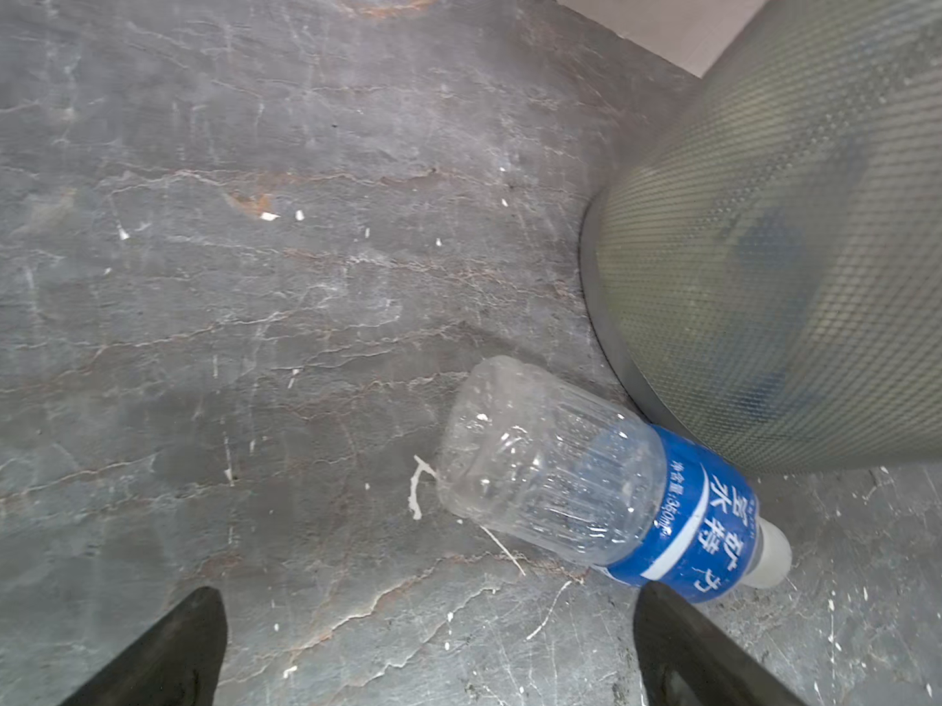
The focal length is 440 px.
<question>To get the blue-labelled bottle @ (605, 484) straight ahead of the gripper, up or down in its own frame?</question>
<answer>down</answer>
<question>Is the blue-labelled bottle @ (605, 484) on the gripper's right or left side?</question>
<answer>right</answer>
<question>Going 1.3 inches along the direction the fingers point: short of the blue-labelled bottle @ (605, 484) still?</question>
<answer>yes</answer>
